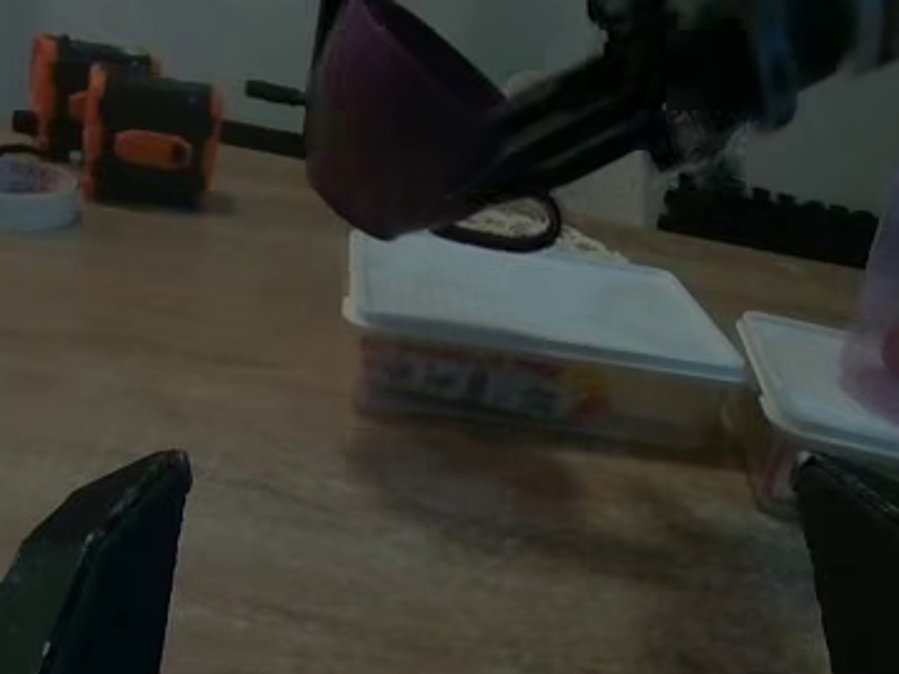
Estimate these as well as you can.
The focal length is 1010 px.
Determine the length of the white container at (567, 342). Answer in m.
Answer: My estimate is 0.186 meters.
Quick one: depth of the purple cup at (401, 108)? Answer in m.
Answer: Somewhere near 0.357 meters.
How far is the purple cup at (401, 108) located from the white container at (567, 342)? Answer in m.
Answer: Close to 0.148 meters.
